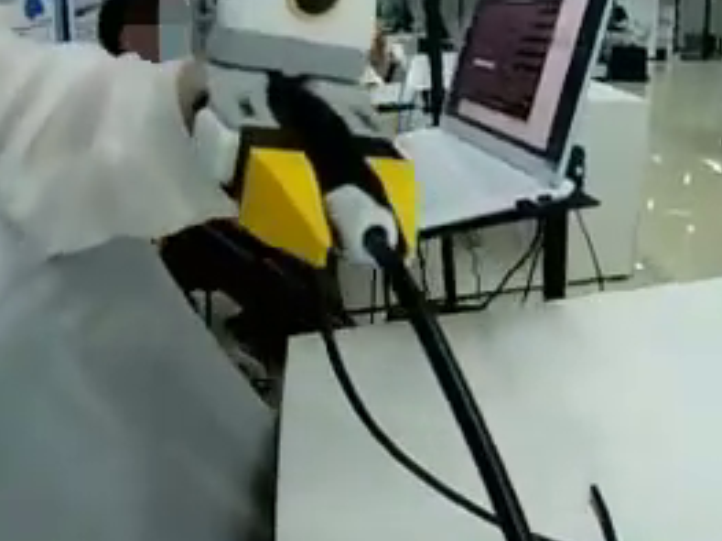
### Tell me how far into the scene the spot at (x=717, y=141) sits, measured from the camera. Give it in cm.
400 cm.

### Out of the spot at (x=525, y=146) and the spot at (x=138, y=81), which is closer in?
The spot at (x=138, y=81).

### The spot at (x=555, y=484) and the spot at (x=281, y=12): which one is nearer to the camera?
The spot at (x=281, y=12).

